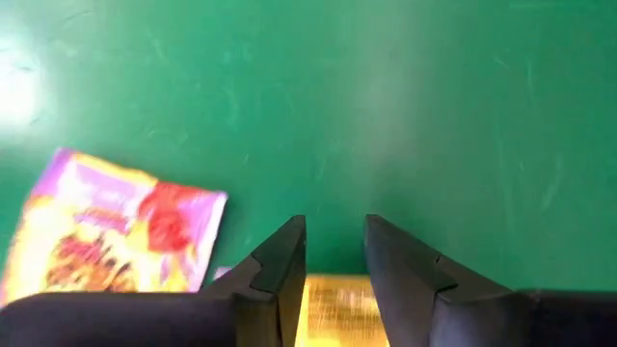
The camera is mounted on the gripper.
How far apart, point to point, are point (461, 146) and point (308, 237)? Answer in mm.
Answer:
67 mm
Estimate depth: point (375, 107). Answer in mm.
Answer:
123 mm
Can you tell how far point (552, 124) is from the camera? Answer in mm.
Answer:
113 mm
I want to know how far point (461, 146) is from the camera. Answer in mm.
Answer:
116 mm
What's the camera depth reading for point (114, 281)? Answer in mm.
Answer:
119 mm
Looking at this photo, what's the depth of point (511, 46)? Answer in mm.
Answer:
119 mm
